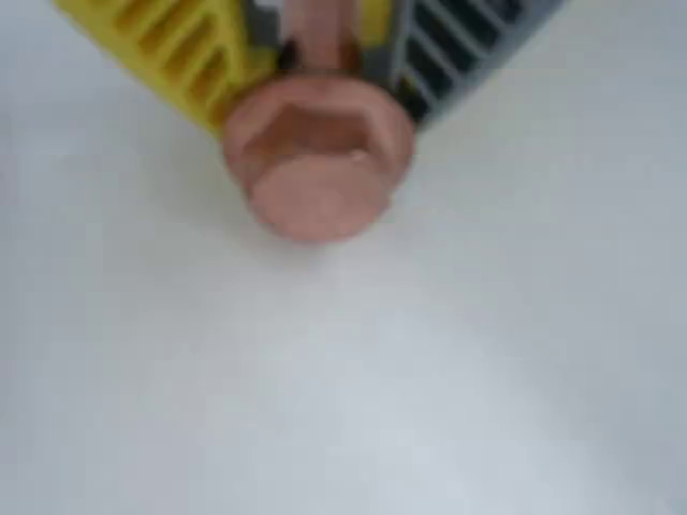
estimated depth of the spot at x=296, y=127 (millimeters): 81
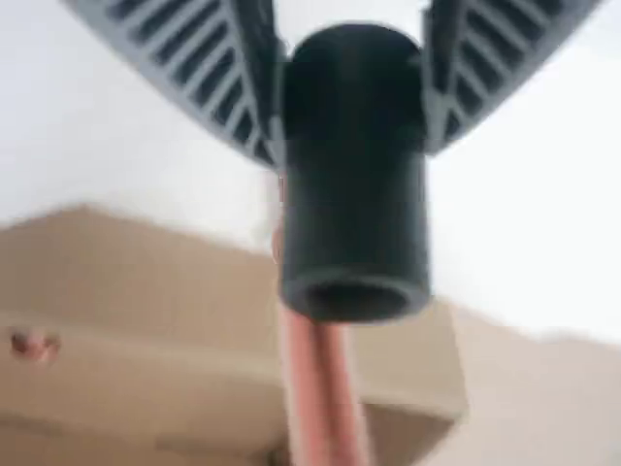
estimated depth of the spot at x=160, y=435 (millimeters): 240
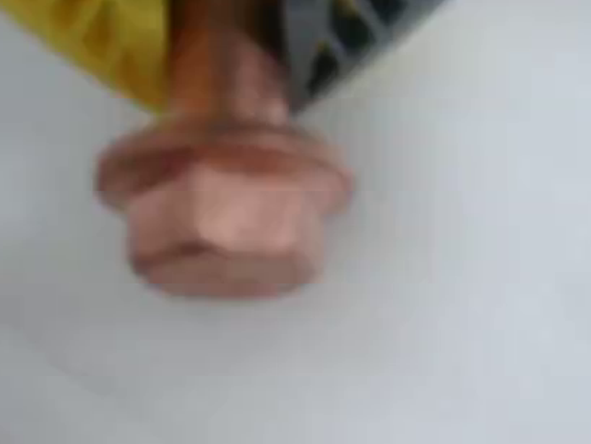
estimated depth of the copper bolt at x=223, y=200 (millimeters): 92
